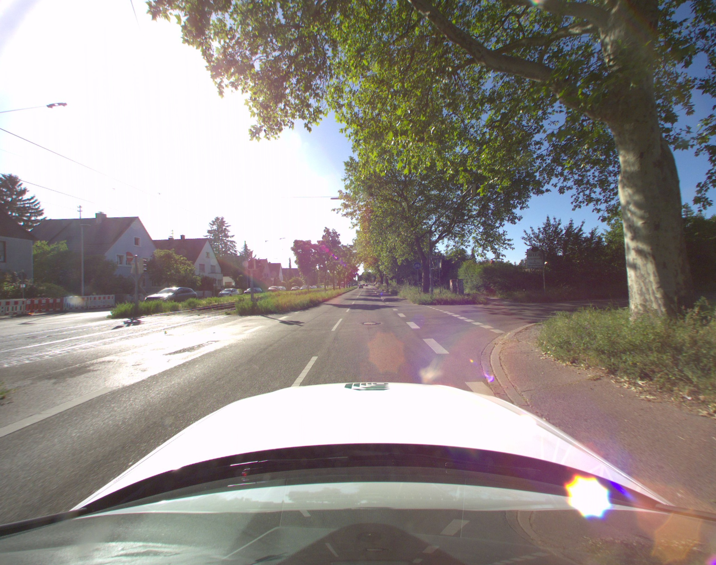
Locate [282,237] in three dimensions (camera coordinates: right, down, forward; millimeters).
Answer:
(-6722, -3518, 22251)

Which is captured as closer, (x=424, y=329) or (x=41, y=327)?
(x=424, y=329)

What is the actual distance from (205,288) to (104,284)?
49.3ft

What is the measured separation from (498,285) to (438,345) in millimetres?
15734

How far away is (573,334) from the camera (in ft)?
15.1

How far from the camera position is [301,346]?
21.1ft

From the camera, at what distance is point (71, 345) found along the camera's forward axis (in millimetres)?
6888

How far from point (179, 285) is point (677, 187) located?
143 ft

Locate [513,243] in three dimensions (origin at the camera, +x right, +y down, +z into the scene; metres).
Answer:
(12.13, -2.98, 21.66)

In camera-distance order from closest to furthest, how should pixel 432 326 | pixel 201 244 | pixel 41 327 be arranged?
pixel 432 326 < pixel 41 327 < pixel 201 244

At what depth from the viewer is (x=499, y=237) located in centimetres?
2283

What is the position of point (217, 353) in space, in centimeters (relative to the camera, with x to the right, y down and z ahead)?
(-322, 159, 594)

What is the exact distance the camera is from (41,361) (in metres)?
5.43

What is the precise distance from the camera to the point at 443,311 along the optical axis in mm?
13025

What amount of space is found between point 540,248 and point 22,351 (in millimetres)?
24454

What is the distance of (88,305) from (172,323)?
17.8 m

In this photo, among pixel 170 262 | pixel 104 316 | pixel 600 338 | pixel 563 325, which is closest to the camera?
pixel 600 338

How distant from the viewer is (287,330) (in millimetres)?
8813

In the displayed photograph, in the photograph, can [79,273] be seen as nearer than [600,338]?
No

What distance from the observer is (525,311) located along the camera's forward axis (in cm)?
1133

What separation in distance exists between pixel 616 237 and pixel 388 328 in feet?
66.9

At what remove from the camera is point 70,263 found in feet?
87.5

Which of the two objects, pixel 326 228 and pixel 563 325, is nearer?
pixel 563 325
